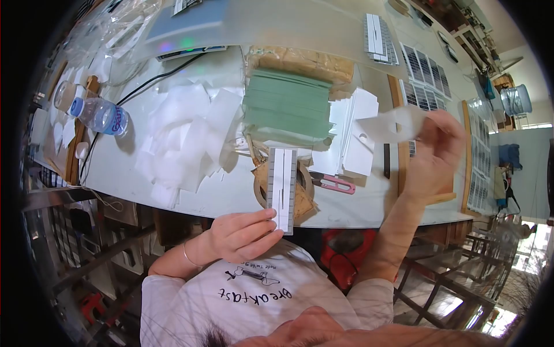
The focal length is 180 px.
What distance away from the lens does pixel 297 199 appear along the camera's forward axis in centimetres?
27.0

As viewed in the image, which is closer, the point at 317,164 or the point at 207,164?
the point at 207,164

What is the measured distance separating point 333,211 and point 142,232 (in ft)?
2.783

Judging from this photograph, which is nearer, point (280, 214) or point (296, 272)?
point (280, 214)

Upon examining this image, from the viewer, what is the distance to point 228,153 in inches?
11.41

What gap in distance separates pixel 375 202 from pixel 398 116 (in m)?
0.218

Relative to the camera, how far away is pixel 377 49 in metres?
0.218

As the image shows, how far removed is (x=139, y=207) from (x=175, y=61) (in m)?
0.676

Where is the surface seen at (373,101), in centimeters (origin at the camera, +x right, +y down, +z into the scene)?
(15.6, -14.4, 28.7)

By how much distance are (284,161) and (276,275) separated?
202 mm

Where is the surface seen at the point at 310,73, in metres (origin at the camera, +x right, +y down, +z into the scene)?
(0.032, -0.175, 0.258)

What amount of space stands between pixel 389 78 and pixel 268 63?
1.047 feet

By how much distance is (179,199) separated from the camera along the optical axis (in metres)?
0.279

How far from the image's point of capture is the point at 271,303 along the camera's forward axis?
0.227 metres

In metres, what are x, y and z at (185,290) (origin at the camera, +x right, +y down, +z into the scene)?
(-0.189, 0.200, 0.226)

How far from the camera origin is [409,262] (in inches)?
32.29

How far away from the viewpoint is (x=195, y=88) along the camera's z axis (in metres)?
0.257

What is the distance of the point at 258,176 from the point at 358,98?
0.730ft

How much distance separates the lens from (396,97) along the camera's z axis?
34.1cm

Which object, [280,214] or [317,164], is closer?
[280,214]

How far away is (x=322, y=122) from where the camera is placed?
0.955ft
